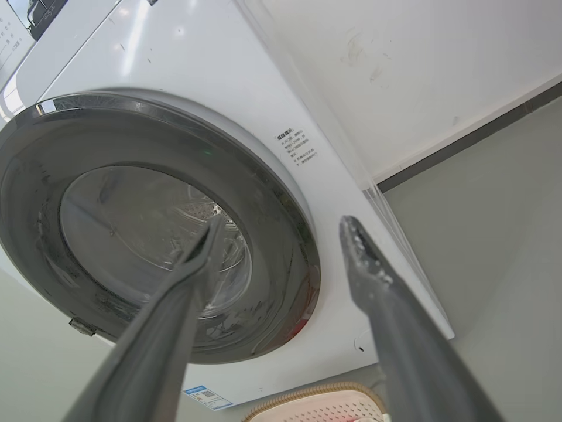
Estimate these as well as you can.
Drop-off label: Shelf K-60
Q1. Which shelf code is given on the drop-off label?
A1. K-60

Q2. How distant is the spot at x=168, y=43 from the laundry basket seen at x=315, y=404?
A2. Around 0.577m, point to point.

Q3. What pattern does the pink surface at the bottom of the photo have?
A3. Rows of small holes

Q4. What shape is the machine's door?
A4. The door is round, with a wide dark ring around a clear window.

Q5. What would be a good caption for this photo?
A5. A tilted view from a gripper facing a white front-loading washing machine.

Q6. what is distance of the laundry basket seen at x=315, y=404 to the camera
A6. About 0.495m.

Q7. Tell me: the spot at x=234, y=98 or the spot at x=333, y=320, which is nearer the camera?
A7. The spot at x=234, y=98 is closer to the camera.

